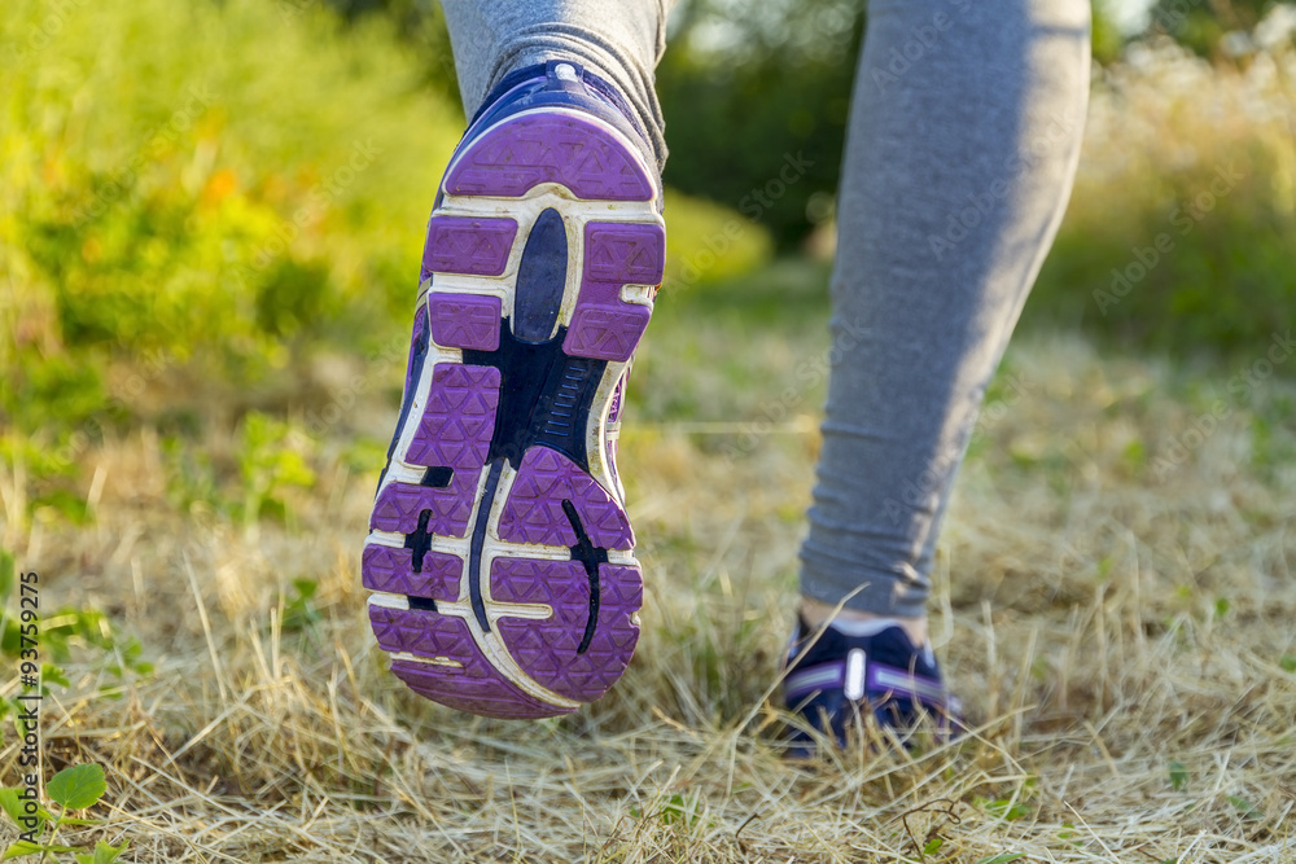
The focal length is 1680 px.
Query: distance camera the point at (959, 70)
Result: about 32.3 inches
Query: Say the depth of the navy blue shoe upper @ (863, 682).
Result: about 33.7 inches
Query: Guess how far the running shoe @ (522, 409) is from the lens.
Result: about 28.8 inches
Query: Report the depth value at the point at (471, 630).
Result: about 28.8 inches
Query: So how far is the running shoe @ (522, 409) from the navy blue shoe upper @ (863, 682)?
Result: about 9.7 inches
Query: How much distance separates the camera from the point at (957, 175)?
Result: about 32.4 inches
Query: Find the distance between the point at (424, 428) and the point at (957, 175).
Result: about 11.6 inches
